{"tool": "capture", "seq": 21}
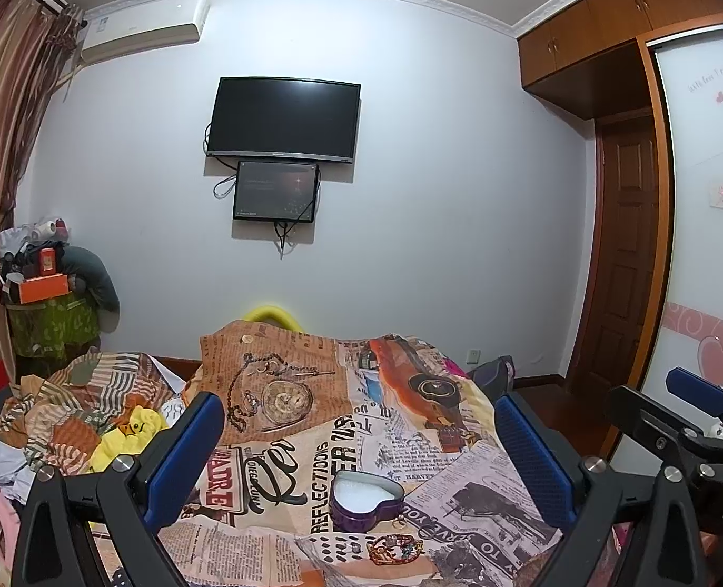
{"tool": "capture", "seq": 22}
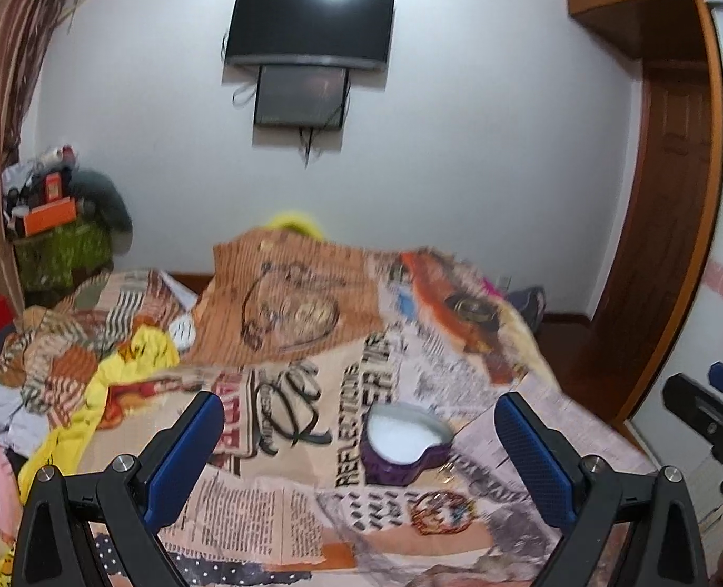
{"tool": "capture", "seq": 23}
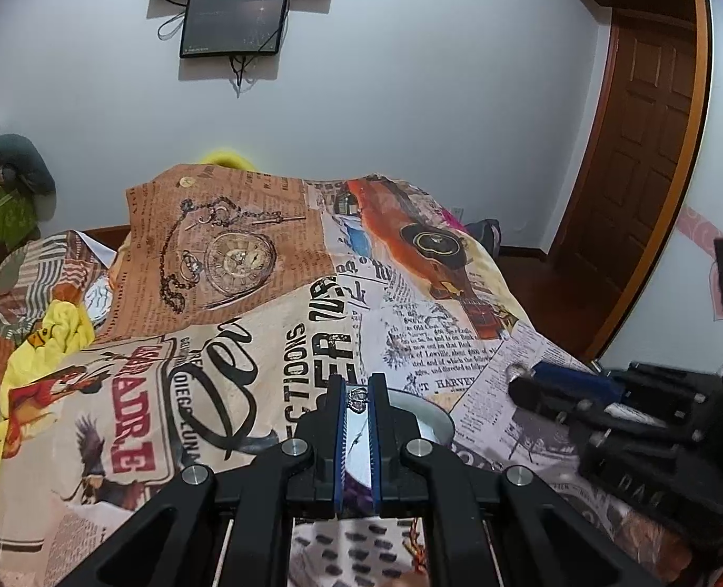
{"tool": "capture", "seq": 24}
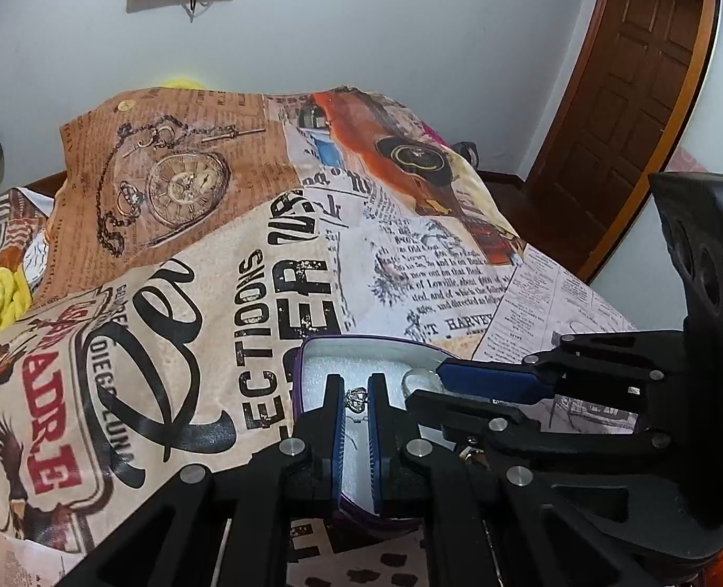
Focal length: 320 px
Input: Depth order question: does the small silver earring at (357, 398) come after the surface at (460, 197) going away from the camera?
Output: No
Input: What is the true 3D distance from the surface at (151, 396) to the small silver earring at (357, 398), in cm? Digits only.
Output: 13
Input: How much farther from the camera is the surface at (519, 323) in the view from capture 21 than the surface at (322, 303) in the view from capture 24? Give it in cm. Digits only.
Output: 173
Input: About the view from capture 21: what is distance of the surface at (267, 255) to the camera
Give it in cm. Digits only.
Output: 157
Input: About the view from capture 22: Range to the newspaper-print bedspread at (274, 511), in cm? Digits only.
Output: 23
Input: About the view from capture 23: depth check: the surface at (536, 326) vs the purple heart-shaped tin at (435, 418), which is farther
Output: surface at (536, 326)
